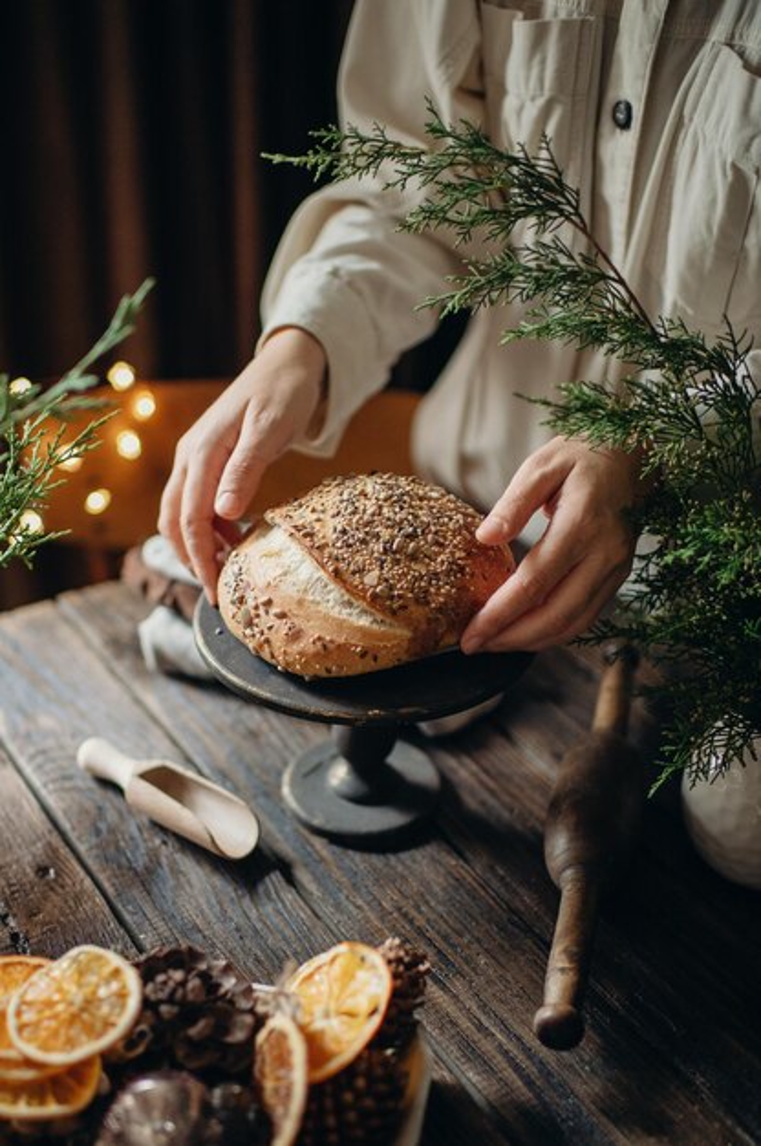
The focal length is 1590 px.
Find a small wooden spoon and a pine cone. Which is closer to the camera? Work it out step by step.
Small wooden spoon: pixel (176, 799), depth ≈ 103.9 cm
Pine cone: pixel (192, 1013), depth ≈ 81.2 cm
Compare the depths: 81.2 < 103.9
Closer to the camera: pine cone
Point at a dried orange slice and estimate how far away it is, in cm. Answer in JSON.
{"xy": [341, 1004], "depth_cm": 81.8}
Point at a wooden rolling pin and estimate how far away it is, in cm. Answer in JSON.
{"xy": [589, 846], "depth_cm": 96.1}
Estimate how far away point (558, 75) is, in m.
1.14
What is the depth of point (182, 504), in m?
1.05
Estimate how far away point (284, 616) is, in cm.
95.7
